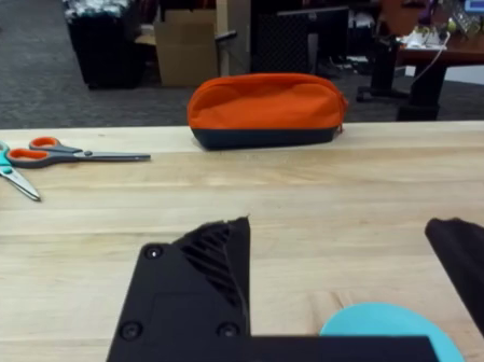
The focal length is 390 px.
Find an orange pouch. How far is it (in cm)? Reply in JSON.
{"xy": [267, 108], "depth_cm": 57.9}
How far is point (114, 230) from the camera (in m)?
0.451
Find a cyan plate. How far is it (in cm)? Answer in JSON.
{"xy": [389, 320], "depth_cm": 33.7}
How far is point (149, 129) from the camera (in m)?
0.654
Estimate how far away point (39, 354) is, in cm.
32.3
